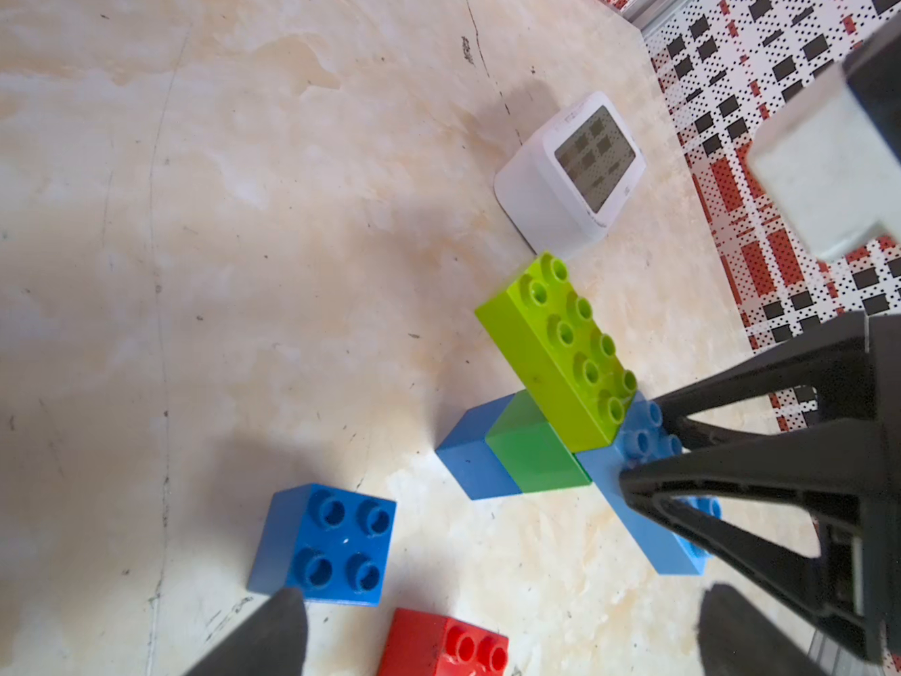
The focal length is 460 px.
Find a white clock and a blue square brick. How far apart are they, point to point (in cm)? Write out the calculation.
White clock: at (570, 178), depth ≈ 29.0 cm
Blue square brick: at (326, 536), depth ≈ 14.4 cm
Difference in the image plane ≈ 18.7 cm
Depth difference = 29.0 − 14.4 = 14.6 cm
Total distance = √(difference in the image plane² + depth difference²) = √(18.7² + 14.6²) = 23.7 cm
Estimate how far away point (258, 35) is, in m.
0.220
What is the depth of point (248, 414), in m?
0.173
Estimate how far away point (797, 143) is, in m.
0.089
